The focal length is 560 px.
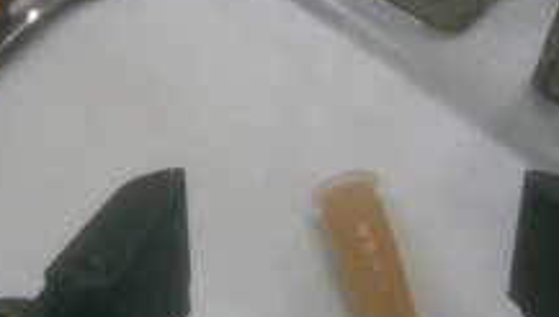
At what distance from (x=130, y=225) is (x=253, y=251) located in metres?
0.098

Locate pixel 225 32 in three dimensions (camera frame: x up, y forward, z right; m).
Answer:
(0.051, 0.228, -0.022)

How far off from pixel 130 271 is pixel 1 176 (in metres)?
0.153

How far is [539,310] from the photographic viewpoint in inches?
3.63

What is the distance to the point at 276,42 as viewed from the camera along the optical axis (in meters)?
0.221

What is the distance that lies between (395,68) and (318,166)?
0.050 metres

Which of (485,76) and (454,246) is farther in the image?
(485,76)

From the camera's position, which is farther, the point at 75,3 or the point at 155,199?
the point at 75,3

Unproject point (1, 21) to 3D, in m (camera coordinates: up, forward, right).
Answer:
(0.055, 0.230, -0.112)

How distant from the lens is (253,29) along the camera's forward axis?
0.742 ft

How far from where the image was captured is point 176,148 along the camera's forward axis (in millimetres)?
200

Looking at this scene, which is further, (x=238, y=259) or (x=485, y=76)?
(x=485, y=76)

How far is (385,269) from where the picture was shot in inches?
5.96

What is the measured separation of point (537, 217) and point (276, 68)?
0.448ft

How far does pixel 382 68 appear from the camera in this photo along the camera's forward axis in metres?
0.208

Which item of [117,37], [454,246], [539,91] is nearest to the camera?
[454,246]

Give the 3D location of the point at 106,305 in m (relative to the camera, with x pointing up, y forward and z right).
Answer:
(-0.018, 0.067, -0.021)

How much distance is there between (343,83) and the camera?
0.206 meters

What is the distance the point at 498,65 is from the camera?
0.202 m

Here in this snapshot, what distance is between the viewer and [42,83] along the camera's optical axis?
224 millimetres

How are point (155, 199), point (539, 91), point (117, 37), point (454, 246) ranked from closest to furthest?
point (155, 199), point (454, 246), point (539, 91), point (117, 37)

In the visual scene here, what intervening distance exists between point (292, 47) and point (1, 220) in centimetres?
12.1
